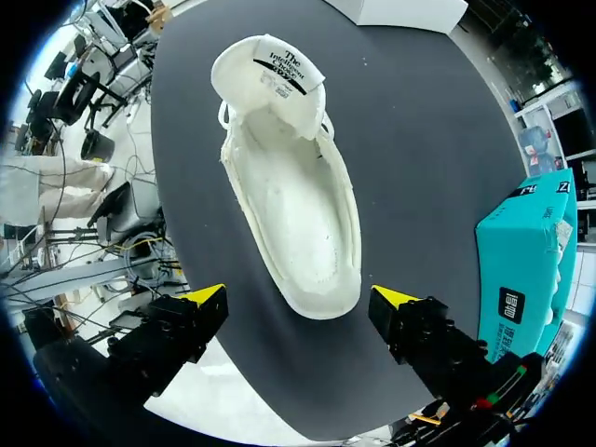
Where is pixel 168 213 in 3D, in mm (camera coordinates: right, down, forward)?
(-179, -8, 225)

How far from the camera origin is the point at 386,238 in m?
0.21

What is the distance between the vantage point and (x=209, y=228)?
0.22 metres

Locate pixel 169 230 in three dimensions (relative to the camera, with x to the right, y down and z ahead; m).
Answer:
(-0.175, 0.014, 0.226)

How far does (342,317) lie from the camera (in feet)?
0.71

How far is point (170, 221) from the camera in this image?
0.739ft

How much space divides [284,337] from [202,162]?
0.25 meters

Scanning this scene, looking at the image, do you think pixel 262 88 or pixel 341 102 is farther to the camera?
pixel 341 102

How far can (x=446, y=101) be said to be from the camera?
0.21 m

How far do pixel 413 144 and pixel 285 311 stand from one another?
267 millimetres

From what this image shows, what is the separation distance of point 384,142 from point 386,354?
29.0 cm

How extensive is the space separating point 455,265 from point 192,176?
0.38 m

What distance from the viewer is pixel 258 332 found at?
0.22m

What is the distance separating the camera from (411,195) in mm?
214

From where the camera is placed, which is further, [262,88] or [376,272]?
[376,272]

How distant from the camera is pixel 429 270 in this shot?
0.698 ft
